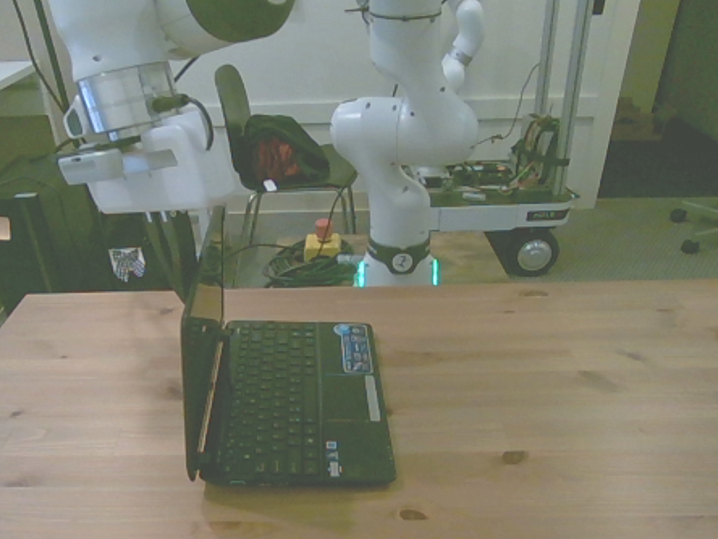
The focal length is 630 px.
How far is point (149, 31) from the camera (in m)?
0.546
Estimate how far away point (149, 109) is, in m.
0.548
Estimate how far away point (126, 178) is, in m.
0.606
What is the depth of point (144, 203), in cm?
60.2
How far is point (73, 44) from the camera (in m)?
0.534
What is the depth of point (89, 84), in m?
0.539
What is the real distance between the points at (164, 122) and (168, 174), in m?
0.045
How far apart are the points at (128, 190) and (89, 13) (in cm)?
15.6
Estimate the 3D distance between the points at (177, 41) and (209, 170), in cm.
15.0
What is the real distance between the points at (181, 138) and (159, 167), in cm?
5.0
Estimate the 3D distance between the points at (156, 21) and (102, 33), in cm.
6.1
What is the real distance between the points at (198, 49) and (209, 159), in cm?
13.9
